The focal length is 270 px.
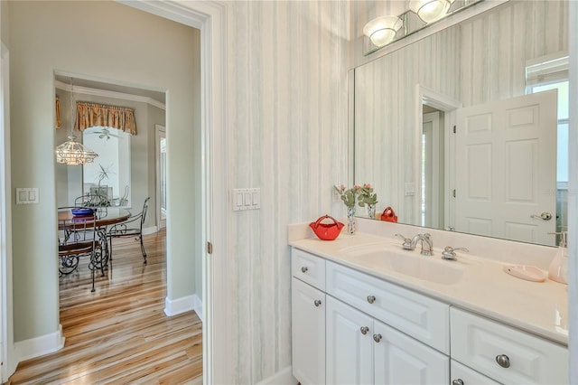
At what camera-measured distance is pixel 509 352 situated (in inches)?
31.4

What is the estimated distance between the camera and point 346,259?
1.29 meters

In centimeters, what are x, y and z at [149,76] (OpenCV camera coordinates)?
(-124, -103, 245)

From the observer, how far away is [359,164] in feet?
6.49

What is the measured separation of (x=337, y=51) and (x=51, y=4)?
2131 mm

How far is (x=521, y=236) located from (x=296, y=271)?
3.64 ft

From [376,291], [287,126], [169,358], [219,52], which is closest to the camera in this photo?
[376,291]

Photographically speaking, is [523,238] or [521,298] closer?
[521,298]

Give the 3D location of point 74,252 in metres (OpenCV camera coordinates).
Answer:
(-2.28, 0.64, 2.92)

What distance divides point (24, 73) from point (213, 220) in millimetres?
1821

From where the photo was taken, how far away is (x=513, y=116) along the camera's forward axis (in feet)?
4.19

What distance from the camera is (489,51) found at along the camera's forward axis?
1353 mm

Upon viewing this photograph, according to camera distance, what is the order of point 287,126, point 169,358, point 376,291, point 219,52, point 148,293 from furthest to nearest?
point 148,293, point 169,358, point 287,126, point 219,52, point 376,291

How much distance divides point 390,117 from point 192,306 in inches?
95.4

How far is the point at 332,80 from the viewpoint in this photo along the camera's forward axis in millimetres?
1888

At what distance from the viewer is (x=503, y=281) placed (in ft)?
3.44

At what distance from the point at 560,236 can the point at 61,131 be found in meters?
6.44

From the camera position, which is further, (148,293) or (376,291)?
(148,293)

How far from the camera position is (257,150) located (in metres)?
1.52

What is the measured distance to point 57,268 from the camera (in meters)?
2.02

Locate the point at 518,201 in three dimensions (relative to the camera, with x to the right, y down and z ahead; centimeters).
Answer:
(106, 4, 126)

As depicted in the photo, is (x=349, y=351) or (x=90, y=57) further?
(x=90, y=57)

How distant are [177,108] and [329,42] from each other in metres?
1.51
